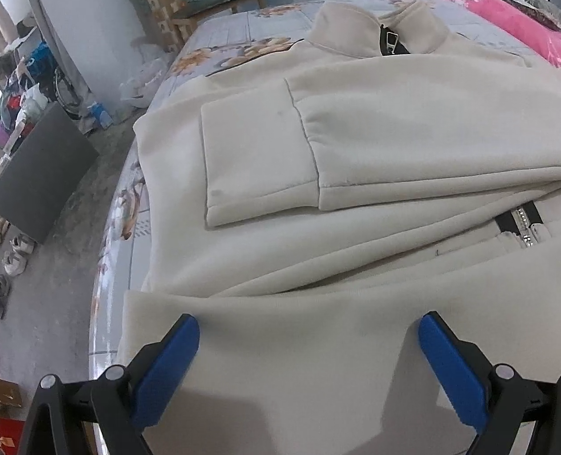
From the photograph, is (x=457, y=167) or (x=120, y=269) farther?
(x=120, y=269)

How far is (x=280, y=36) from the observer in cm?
31.6

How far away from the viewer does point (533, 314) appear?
0.089 meters

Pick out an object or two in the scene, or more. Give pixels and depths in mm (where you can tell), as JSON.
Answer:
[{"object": "large cream zip-up jacket", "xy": [396, 145], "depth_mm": 146}, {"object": "grey board", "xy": [40, 176]}]

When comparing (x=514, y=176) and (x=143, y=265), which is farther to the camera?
(x=143, y=265)

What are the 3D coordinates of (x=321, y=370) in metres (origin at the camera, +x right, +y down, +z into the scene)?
(0.016, 0.061, 0.105)

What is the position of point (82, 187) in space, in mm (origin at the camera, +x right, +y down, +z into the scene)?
(-957, -200, 1050)

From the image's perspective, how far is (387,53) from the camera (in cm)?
22.4

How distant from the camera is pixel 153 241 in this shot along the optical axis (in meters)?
0.143

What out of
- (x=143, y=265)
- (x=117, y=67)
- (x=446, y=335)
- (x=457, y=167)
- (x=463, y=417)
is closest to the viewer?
(x=463, y=417)

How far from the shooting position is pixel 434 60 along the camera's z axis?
186 millimetres

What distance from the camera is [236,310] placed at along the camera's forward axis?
11.3 cm

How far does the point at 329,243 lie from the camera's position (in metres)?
0.124

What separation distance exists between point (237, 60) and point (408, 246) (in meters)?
0.298

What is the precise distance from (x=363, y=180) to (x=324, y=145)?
0.030 metres

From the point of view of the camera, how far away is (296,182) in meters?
0.140

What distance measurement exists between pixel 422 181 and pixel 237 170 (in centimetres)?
10.2

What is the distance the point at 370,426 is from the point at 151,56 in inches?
76.22
